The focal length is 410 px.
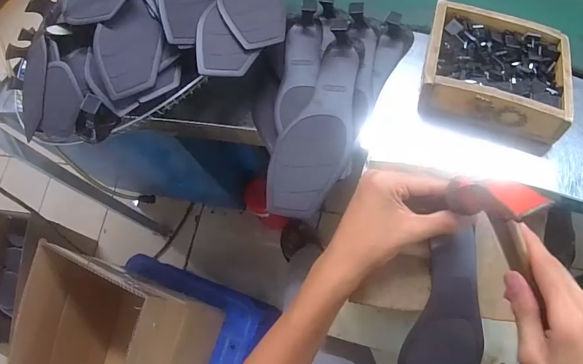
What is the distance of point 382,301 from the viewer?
0.377 m

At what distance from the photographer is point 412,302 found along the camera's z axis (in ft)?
1.218

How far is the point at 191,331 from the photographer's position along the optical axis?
755mm

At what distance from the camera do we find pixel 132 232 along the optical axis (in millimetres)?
1393

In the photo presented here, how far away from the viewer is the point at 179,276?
3.334 feet

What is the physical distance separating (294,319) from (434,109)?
29.1 centimetres

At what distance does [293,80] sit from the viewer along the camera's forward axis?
49.1 centimetres

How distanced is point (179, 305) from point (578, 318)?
0.641 metres

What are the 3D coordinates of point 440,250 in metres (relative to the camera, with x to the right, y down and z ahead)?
(0.142, 0.064, 0.368)

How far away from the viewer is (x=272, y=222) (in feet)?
4.127

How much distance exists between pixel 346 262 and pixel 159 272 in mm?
781

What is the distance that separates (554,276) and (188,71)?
0.416 m

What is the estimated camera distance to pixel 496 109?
41.5cm

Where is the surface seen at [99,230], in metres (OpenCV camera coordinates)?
(-0.733, 0.148, 1.415)

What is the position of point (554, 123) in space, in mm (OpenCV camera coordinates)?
(292, -81, 394)

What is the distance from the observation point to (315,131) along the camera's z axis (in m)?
0.459
